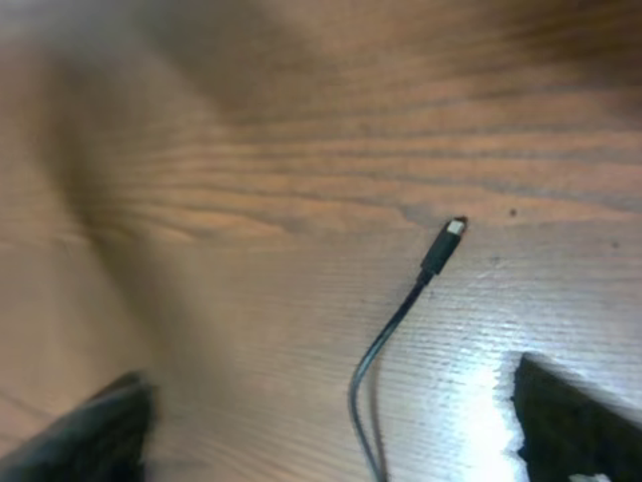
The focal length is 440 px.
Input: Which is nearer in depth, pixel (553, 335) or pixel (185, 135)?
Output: pixel (553, 335)
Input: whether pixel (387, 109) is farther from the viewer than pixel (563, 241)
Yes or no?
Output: yes
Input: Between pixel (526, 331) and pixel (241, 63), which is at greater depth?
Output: pixel (241, 63)
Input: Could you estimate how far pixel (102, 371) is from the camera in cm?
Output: 41.3
